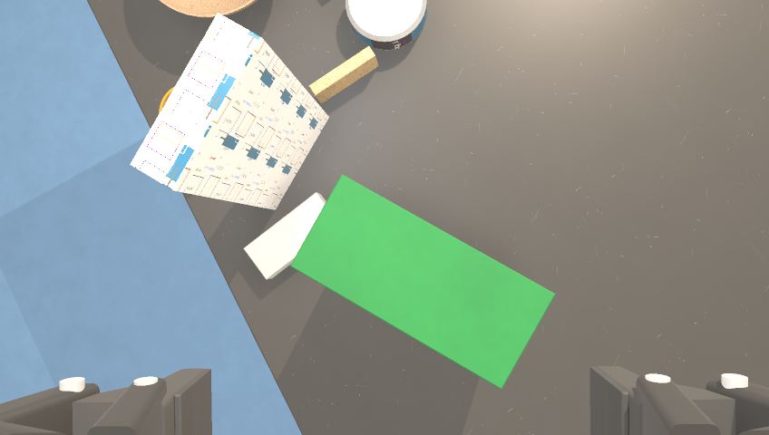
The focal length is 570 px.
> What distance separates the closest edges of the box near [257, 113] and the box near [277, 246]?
about 0.017 m
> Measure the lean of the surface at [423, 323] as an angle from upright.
about 90°
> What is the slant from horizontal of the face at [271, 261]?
about 0°
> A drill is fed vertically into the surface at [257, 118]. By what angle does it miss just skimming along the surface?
about 0°
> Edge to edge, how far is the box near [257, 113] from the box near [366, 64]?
about 0.008 m
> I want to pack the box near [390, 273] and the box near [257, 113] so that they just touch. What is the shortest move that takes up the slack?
about 0.087 m
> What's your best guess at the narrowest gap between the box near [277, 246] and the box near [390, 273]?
about 0.015 m
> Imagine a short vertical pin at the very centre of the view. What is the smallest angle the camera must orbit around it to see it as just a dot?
about 5°
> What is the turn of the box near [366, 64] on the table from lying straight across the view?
about 33°
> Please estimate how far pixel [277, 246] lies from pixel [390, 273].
about 0.235 m
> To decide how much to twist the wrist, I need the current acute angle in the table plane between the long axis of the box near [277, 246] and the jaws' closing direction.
about 37°
